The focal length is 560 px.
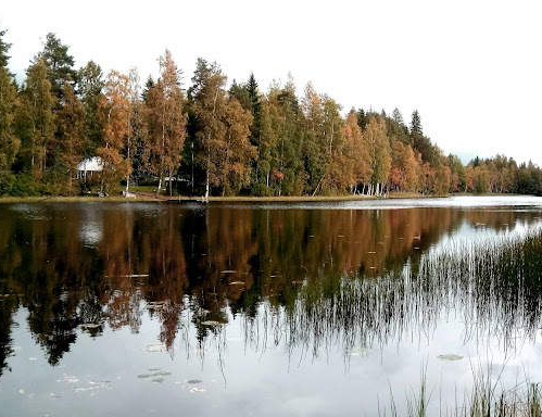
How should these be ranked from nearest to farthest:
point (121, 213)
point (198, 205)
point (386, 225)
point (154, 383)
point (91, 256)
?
point (154, 383) < point (91, 256) < point (386, 225) < point (121, 213) < point (198, 205)

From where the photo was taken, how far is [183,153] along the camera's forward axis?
2905 inches

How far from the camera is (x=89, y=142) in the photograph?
6564 centimetres

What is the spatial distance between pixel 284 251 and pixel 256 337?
11.5 meters

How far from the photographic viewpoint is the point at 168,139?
6467cm

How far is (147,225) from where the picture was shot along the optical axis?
104ft

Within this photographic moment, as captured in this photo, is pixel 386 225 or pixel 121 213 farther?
pixel 121 213

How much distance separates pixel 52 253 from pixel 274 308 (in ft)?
35.8

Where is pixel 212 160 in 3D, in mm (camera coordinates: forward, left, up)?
(69522, 7278, 5988)

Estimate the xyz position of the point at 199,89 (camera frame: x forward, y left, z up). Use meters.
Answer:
(73.26, 9.37, 15.52)

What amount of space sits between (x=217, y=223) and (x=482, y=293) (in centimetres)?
2207

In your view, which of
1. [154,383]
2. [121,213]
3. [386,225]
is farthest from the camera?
[121,213]

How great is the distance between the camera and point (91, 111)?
69171 millimetres

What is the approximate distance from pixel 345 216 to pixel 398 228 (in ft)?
34.1

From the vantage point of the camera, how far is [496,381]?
296 inches

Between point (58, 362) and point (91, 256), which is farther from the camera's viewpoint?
point (91, 256)

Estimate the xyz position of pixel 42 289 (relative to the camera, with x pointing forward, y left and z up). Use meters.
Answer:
(13.48, 5.54, -1.97)

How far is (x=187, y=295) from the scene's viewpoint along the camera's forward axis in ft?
42.7

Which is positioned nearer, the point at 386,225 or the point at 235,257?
the point at 235,257

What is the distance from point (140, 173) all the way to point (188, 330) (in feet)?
223

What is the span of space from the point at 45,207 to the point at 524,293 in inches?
1651

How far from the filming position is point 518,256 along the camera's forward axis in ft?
54.0

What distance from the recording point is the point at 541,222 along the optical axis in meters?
35.6
